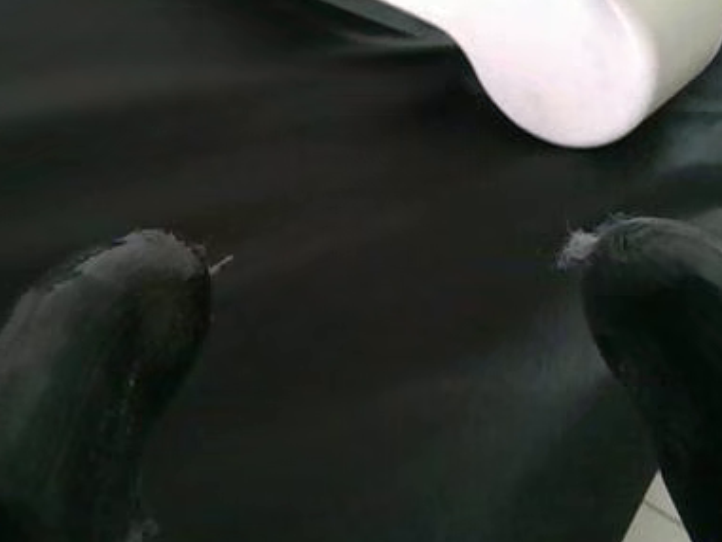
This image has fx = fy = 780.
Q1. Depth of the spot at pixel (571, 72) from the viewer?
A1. 233 mm

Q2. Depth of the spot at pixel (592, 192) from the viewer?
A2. 235 mm

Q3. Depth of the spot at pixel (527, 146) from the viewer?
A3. 251 mm

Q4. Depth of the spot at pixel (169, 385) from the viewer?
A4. 87 mm

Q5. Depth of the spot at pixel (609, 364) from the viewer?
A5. 98 mm

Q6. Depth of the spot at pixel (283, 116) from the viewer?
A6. 255 mm

